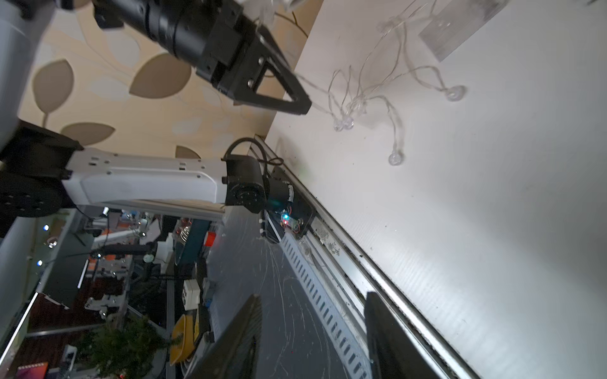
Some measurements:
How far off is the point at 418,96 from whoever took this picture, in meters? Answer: 0.297
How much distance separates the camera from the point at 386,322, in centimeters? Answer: 7.1
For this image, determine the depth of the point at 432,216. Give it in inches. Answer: 10.0
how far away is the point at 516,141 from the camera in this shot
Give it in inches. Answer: 8.3
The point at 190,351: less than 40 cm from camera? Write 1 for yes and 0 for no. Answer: 0
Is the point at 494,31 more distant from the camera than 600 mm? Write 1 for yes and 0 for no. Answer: 0
